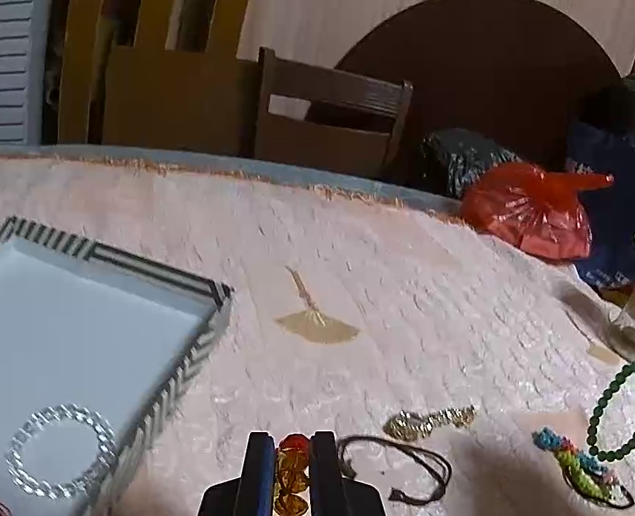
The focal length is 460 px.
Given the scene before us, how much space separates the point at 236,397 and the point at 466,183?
2.647 feet

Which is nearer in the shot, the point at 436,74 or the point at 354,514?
the point at 354,514

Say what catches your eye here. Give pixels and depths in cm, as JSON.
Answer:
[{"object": "blue bag", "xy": [623, 217], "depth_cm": 67.1}]

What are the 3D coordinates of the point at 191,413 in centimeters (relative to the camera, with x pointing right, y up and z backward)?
(-8.0, -9.7, -26.7)

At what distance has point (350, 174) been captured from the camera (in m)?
1.117

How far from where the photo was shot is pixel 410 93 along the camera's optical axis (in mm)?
1090

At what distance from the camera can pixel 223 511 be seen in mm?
79

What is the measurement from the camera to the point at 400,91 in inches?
42.59

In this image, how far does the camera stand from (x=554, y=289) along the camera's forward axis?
23.60 inches

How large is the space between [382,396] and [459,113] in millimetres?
1126

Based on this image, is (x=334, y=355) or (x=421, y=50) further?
(x=421, y=50)

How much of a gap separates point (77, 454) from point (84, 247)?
18.6 centimetres

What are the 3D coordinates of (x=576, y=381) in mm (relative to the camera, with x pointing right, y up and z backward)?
(277, -120, -417)

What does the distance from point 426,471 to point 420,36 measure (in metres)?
1.203

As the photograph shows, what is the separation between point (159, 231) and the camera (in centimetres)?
45.5

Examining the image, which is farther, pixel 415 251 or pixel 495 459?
pixel 415 251

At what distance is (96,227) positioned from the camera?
0.432 m

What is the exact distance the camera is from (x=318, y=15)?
1133mm
